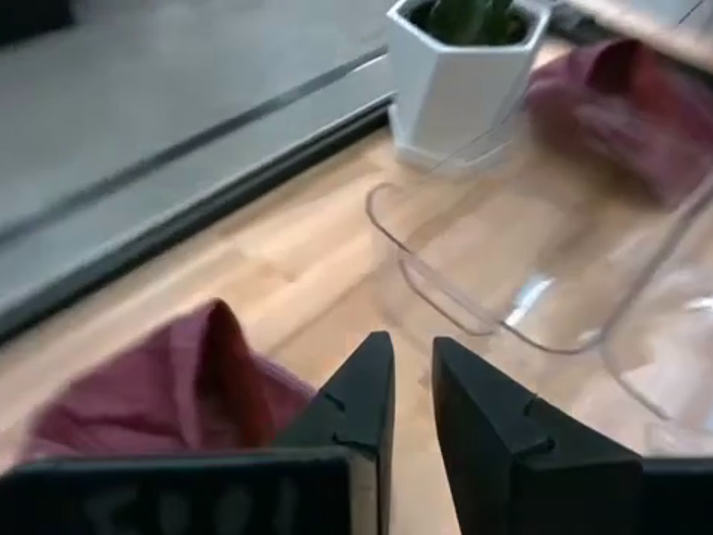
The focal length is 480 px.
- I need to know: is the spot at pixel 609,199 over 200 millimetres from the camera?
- Yep
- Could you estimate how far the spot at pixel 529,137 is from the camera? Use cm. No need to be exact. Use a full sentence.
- Measured from the camera, the spot at pixel 529,137 is 48 centimetres away.
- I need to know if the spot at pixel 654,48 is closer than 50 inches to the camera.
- Yep
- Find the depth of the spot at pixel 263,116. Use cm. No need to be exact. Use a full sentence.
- In this image, the depth of the spot at pixel 263,116 is roughly 189 centimetres.
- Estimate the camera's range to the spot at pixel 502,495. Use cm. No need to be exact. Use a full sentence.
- The z-distance from the camera to the spot at pixel 502,495 is 7 centimetres.
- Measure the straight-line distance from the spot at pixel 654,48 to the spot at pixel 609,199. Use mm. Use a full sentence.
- A string stretched from the spot at pixel 654,48 to the spot at pixel 609,199 would measure 271 millimetres.
